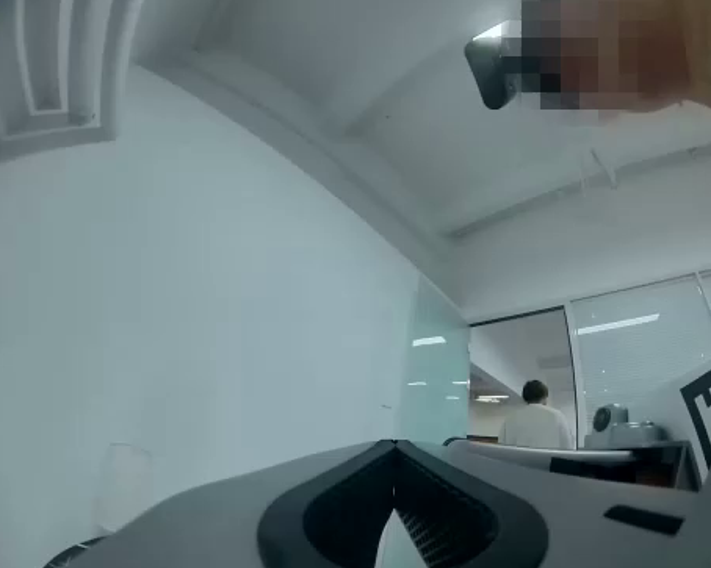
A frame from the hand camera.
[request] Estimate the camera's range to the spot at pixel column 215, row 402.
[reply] 0.76 metres
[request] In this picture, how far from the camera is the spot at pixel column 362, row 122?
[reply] 1.87 metres
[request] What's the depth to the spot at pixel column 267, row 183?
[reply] 1.20 metres
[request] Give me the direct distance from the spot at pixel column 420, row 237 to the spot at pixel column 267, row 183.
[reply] 1.58 metres
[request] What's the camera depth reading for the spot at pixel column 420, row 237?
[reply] 2.33 metres
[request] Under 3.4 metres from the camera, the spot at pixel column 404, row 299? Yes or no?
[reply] yes
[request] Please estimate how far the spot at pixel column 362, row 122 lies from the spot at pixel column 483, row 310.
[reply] 1.97 metres
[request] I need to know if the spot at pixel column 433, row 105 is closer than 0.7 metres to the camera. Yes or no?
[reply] no
